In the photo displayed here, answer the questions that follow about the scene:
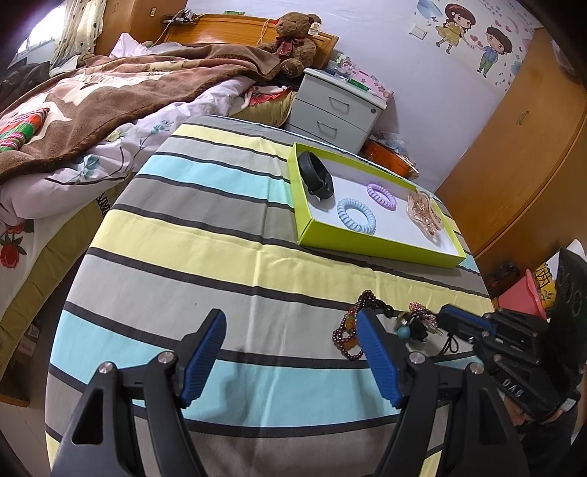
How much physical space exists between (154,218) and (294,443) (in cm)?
21.1

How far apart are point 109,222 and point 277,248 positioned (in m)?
0.160

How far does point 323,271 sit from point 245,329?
90 mm

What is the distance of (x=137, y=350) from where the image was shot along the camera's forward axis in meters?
0.113

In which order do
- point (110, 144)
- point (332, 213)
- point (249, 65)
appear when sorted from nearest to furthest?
point (332, 213) < point (110, 144) < point (249, 65)

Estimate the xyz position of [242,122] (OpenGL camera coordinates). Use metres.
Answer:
(-0.083, 0.225, -0.339)

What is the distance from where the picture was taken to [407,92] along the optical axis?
985 mm

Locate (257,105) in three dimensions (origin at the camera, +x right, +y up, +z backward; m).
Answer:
(-0.131, 0.587, -0.756)

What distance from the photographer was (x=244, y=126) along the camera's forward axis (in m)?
0.331

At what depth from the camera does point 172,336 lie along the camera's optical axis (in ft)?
0.421

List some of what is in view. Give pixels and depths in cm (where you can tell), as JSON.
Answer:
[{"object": "white nightstand", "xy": [338, 110], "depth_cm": 86.1}, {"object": "dark bead bracelet", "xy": [347, 330]}, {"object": "blue coil tie", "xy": [357, 215]}, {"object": "purple coil tie", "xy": [382, 191]}, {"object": "wooden wardrobe", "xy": [521, 147]}, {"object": "brown blanket", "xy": [110, 92]}]

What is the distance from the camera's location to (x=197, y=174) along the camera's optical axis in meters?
0.225

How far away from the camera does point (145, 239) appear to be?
6.30 inches

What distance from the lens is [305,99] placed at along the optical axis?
0.874 m

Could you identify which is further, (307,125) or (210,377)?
(307,125)

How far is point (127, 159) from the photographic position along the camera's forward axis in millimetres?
325

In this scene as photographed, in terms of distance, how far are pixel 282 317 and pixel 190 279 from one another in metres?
0.076

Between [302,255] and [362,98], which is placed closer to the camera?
[302,255]
